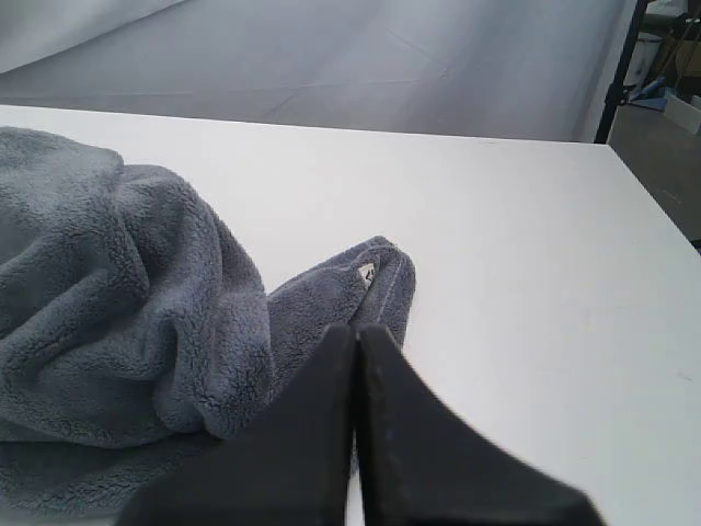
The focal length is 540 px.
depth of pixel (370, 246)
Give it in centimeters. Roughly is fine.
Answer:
Maybe 43 centimeters.
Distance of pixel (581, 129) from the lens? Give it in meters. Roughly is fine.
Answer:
Maybe 1.16 meters.
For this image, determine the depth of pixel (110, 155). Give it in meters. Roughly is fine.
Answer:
Maybe 0.28 meters.
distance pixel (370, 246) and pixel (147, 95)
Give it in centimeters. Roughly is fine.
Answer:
The distance is about 91 centimeters.
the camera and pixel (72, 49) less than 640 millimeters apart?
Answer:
No
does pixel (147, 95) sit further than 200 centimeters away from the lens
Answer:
No
